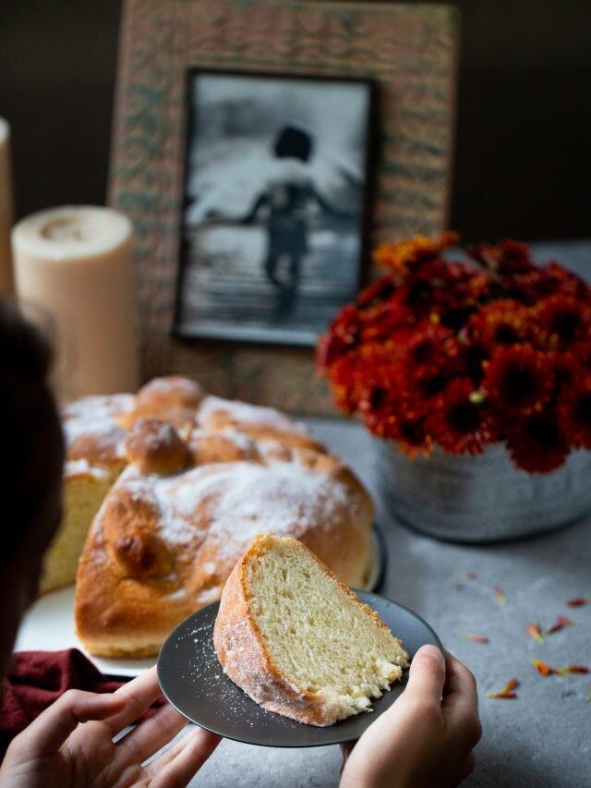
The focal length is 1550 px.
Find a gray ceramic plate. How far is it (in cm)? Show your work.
Pixel: (247, 716)
Edges: (163, 691), (440, 647)
Size in the image = sqrt((440 - 163)^2 + (691 - 647)^2) = 280 px
Actual size ≈ 14.7 cm
Depth = focal length * actual size / size in the image = 1550 * 14.7 / 280 = 81.4 cm
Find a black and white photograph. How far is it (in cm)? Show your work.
Pixel: (272, 205)
Edges: (250, 340), (291, 76)
Size in the image = sqrt((291 - 250)^2 + (340 - 76)^2) = 267 px
Actual size ≈ 20.6 cm
Depth = focal length * actual size / size in the image = 1550 * 20.6 / 267 = 119.6 cm
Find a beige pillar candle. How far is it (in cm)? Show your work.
Pixel: (80, 295)
Edges: (58, 208), (106, 393)
Size in the image = sqrt((106 - 58)^2 + (393 - 208)^2) = 191 px
Actual size ≈ 14.1 cm
Depth = focal length * actual size / size in the image = 1550 * 14.1 / 191 = 114.4 cm
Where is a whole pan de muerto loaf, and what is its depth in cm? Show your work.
Pixel: (190, 507)
Edges: (52, 546), (345, 466)
Size in the image = sqrt((345 - 52)^2 + (546 - 466)^2) = 304 px
Actual size ≈ 18.8 cm
Depth = focal length * actual size / size in the image = 1550 * 18.8 / 304 = 95.9 cm
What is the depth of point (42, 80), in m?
1.557
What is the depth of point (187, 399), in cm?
105.1
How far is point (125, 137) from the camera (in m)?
1.236
